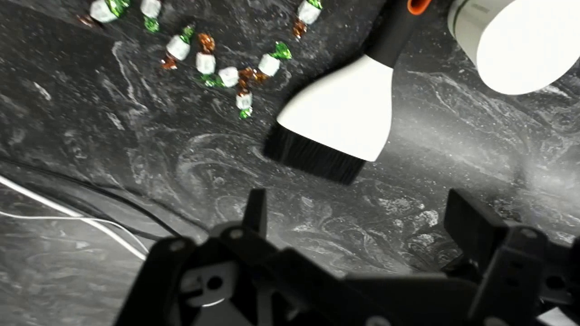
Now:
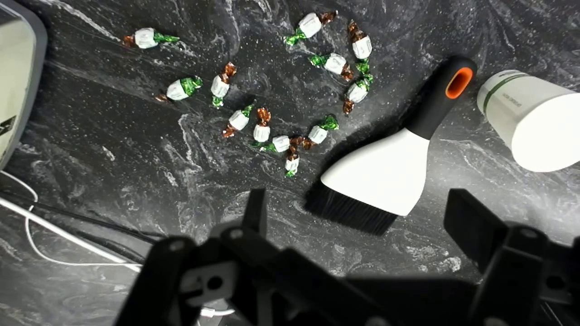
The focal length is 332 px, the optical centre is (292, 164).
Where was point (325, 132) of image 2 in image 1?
[277, 62]
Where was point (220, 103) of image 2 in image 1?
[155, 27]
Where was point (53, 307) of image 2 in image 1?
[18, 266]
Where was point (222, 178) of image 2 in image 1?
[172, 120]
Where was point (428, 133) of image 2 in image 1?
[391, 60]
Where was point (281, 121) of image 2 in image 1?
[227, 50]
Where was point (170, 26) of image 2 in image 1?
out of view
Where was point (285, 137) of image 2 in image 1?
[233, 69]
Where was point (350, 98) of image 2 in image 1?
[301, 17]
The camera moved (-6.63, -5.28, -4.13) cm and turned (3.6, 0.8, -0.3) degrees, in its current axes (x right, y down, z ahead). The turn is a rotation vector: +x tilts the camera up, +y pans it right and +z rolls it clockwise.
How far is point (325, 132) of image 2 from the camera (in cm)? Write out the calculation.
Match in image 1: (277, 62)
Lens distortion: small
With the camera's turn undone = (277, 62) rotated by (-3.6, -0.8, 0.3) degrees = (273, 84)
Shift in x = 273 − 325 = -52 px
Pixels from centre = 273 − 292 = -19 px
Depth = (focal length × move right − pixels from centre × move ahead) / shift = (332 × (-6.63) − (-19) × (-4.13)) / (-52) = (-2201.16 − 78.47) / (-52) = -2279.63 / (-52) = 43.8 cm
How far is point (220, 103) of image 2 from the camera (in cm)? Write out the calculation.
Match in image 1: (155, 27)
Lens distortion: small
With the camera's turn undone = (155, 27) rotated by (-3.6, -0.8, 0.3) degrees = (154, 49)
Shift in x = 154 − 220 = -66 px
Pixels from centre = 154 − 292 = -138 px
Depth = (focal length × move right − pixels from centre × move ahead) / shift = (332 × (-6.63) − (-138) × (-4.13)) / (-66) = (-2201.16 − 569.94) / (-66) = -2771.1 / (-66) = 42.0 cm
